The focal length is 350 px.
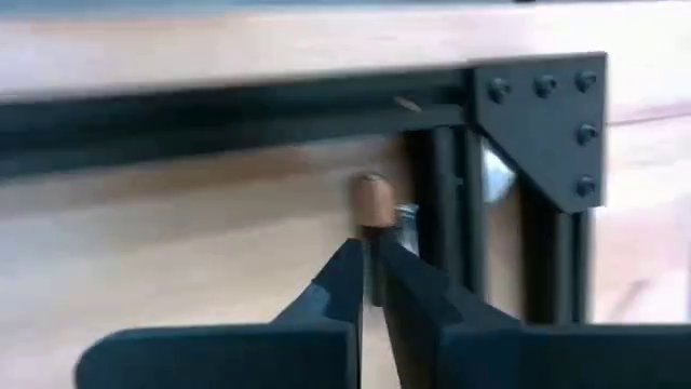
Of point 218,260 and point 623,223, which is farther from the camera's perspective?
point 623,223

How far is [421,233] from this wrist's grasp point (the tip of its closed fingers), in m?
0.03

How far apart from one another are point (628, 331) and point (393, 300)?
5.1 cm

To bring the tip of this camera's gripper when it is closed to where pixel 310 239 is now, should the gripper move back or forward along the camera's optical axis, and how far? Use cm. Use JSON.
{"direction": "forward", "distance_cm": 2.2}

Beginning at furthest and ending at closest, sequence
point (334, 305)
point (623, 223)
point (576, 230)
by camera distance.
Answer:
point (623, 223)
point (576, 230)
point (334, 305)

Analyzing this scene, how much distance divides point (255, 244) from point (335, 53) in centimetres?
7.3

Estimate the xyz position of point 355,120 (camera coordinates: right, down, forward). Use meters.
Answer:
(0.003, -0.023, 0.108)

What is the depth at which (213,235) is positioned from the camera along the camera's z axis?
0.12 m

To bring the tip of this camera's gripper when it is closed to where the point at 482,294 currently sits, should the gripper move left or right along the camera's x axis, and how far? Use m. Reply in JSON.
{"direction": "right", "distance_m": 0.042}

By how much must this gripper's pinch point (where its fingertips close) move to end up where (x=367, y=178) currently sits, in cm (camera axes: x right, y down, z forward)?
(-0.3, -2.5, 2.1)

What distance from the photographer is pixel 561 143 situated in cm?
13.2

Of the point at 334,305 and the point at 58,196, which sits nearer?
the point at 334,305

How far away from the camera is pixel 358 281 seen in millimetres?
77

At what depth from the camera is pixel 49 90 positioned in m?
0.10

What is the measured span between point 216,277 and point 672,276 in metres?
0.23

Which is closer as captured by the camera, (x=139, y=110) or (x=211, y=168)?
(x=139, y=110)

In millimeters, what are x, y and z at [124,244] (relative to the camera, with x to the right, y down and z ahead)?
(-72, 16, 113)

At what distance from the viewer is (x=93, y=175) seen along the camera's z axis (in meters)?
0.11

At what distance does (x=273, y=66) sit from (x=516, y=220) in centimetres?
11.9

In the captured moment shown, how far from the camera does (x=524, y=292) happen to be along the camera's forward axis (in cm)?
16.3

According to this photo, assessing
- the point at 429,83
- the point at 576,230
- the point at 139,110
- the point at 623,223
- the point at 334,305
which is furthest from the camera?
the point at 623,223

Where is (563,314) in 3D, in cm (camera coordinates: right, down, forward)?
(9.4, 5.2, 15.1)

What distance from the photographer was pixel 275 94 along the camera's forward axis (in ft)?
0.33

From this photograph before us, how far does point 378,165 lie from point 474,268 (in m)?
0.05

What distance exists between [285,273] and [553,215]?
0.358 ft

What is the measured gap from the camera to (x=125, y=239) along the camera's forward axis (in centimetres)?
11.3

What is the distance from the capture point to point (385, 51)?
0.417 ft
